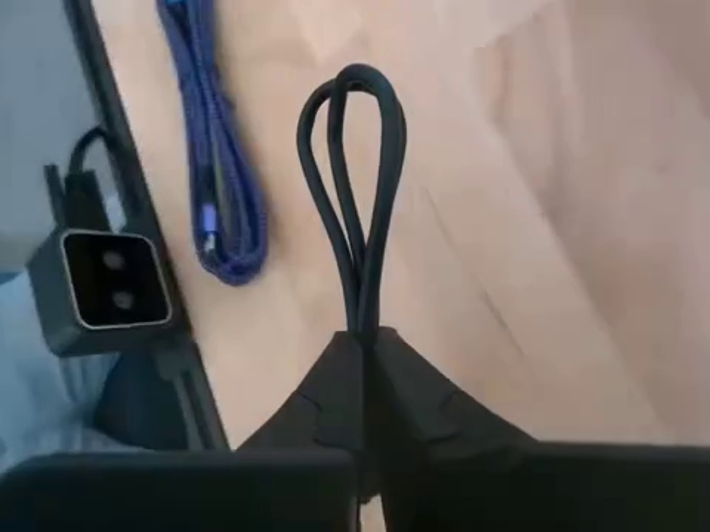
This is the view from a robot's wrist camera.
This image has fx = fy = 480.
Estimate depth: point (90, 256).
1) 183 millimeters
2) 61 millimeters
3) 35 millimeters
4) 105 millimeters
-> 1
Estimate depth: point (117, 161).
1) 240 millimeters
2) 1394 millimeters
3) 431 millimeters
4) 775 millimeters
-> 1
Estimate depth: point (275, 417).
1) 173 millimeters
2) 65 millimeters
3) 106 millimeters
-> 2
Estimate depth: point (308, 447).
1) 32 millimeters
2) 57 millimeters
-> 2
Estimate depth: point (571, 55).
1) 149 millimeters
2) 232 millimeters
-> 1
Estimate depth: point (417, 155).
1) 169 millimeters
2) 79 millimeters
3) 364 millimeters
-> 1
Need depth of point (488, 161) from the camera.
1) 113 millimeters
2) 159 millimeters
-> 2
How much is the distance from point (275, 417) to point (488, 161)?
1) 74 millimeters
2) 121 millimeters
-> 2
